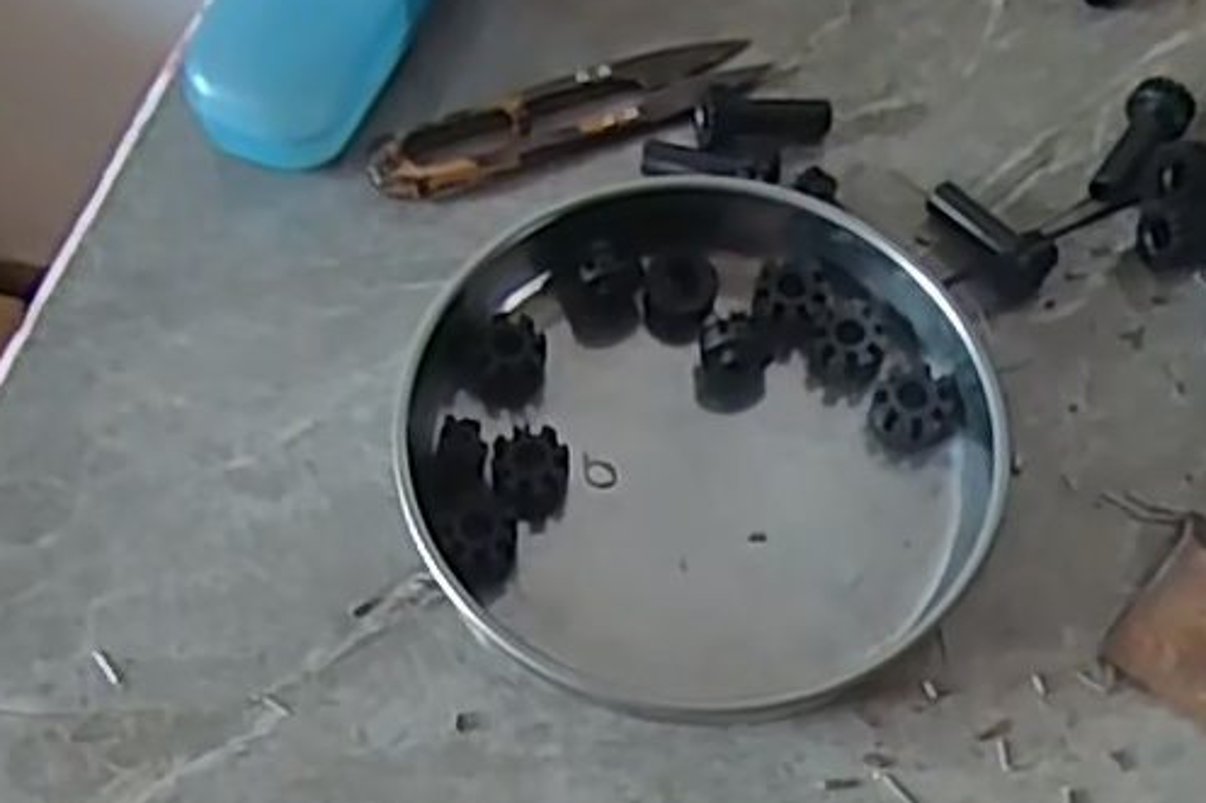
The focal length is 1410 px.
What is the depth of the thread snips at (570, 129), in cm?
39.7
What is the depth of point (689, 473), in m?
0.326
